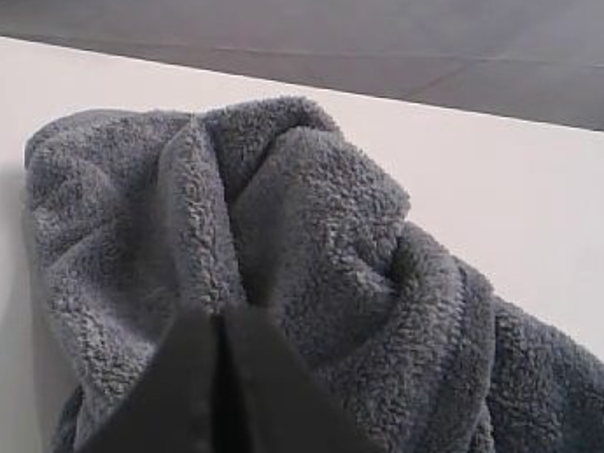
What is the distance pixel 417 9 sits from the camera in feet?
3.408

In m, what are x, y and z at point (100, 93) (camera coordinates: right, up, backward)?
(-0.131, 0.086, -0.547)

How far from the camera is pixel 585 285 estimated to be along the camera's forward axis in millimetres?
497

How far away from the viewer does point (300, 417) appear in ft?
0.286

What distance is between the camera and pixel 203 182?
330 millimetres

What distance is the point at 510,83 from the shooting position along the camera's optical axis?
1.114 metres

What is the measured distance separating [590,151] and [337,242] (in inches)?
15.36

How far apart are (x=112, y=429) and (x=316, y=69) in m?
1.022

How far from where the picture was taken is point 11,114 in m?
0.506

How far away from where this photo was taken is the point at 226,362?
0.100 m

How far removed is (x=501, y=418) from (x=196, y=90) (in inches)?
13.81

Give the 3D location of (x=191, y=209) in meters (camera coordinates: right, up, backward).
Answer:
(-0.041, 0.007, -0.322)

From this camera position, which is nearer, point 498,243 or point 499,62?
point 498,243

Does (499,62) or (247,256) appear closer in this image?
(247,256)

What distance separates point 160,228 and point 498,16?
803 millimetres

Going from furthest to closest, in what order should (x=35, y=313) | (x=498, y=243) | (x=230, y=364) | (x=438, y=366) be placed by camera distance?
(x=498, y=243) → (x=35, y=313) → (x=438, y=366) → (x=230, y=364)

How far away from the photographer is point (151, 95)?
560 mm

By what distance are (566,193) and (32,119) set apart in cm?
33.9

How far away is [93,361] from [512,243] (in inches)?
11.63

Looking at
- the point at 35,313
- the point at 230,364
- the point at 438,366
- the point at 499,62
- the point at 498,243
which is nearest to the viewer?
the point at 230,364

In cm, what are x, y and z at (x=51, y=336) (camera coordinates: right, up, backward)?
(-10.8, -4.8, -36.6)

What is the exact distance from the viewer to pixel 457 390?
10.39 inches

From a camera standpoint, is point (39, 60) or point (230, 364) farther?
point (39, 60)
